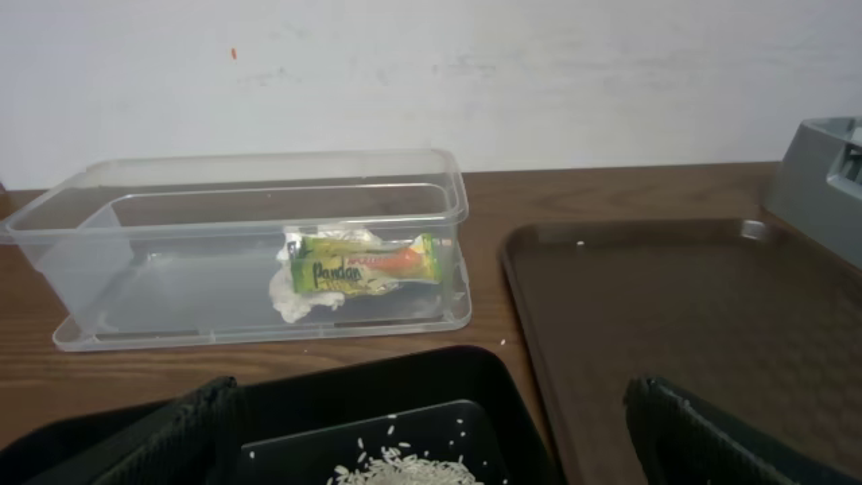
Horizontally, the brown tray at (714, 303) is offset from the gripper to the right.
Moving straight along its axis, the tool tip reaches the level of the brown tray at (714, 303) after 240 mm.
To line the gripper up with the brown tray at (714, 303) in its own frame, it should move 239 mm right and 137 mm down.
